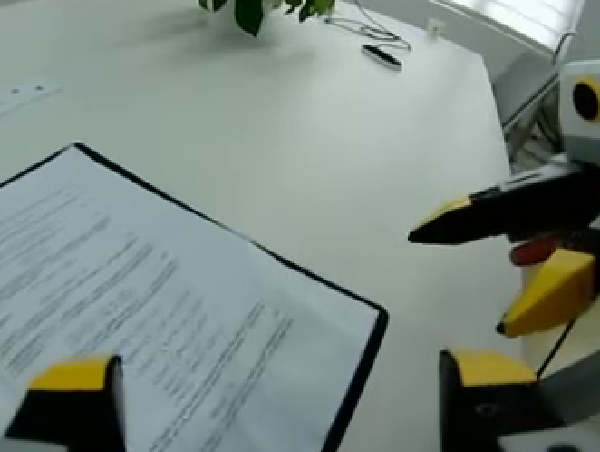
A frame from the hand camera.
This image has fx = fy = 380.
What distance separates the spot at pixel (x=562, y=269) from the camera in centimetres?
12.9 centimeters.

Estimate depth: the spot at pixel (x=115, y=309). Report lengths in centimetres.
20.8 centimeters.

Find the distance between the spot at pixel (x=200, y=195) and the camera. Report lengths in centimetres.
32.0 centimeters.

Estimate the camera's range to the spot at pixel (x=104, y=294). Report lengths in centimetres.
21.2 centimeters.

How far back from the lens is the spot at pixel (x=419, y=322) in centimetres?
27.6 centimeters.

